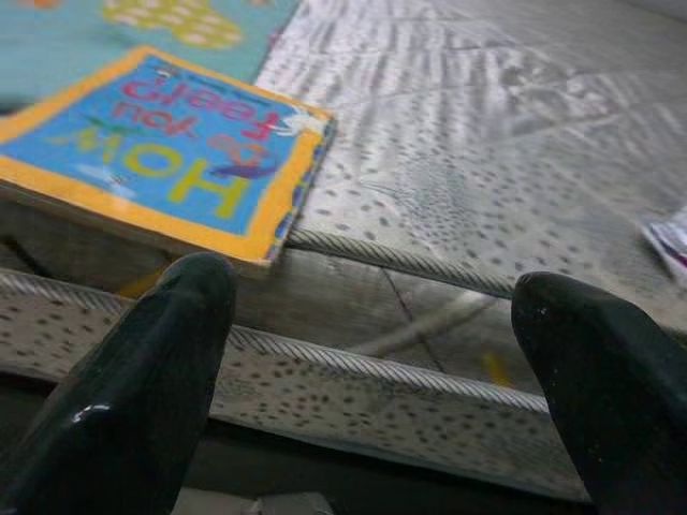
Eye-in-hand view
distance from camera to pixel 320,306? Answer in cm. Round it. about 26 cm
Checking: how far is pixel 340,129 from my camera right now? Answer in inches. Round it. about 14 in
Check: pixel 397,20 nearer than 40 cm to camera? no
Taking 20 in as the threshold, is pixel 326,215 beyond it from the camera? no
